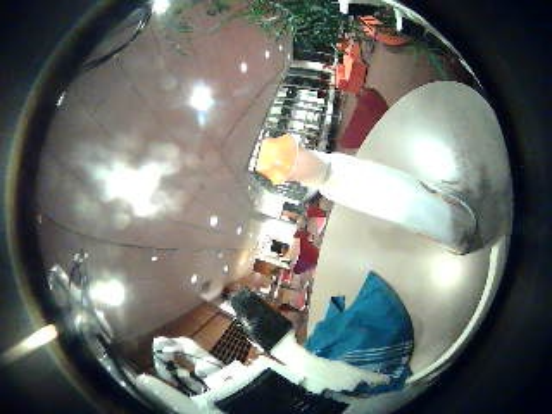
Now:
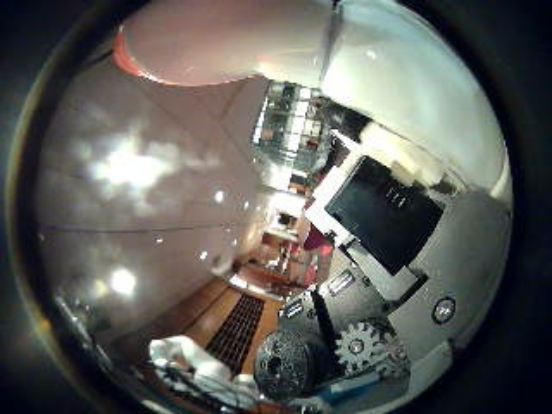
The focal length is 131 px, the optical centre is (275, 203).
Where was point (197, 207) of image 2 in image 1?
[191, 230]
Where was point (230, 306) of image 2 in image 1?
[220, 331]
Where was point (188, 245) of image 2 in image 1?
[181, 268]
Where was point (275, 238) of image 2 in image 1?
[266, 266]
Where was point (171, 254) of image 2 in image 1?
[163, 274]
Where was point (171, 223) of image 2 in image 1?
[165, 243]
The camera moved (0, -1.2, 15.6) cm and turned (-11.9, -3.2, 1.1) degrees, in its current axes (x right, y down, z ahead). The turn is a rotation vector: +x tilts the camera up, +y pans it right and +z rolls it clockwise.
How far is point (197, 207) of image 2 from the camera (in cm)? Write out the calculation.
In image 1: (191, 230)
Lens distortion: too large to triangulate
Depth ≈ 269.5 cm
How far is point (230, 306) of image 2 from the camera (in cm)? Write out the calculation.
In image 1: (220, 331)
Lens distortion: too large to triangulate
Depth ≈ 308.1 cm
